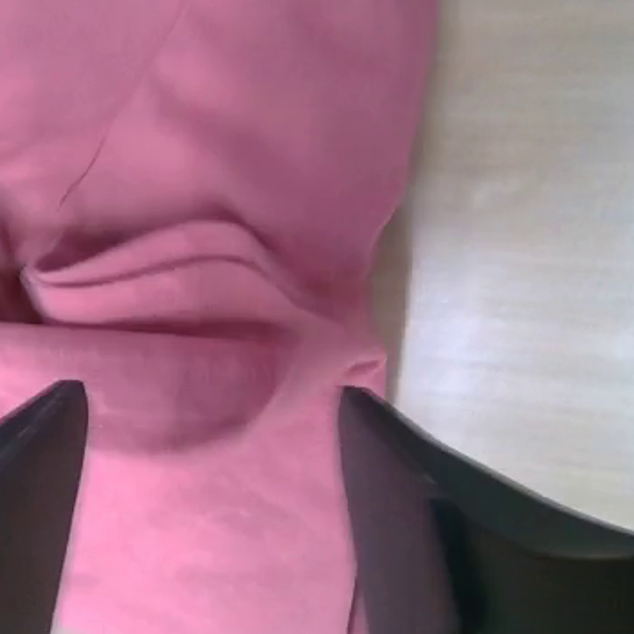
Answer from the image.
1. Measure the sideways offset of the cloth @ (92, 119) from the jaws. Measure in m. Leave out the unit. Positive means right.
-0.038
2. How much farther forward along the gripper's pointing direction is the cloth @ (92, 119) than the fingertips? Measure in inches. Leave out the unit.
4.2
